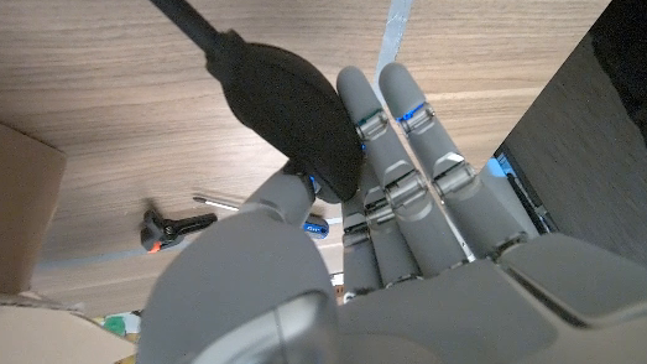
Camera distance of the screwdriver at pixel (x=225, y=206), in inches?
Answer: 15.3
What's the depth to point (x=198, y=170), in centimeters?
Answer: 34.1
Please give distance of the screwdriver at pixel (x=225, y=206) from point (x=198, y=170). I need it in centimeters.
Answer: 6.6
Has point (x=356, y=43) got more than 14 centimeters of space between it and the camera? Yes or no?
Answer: yes
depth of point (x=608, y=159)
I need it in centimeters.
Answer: 122.3
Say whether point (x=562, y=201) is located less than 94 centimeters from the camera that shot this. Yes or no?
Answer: no
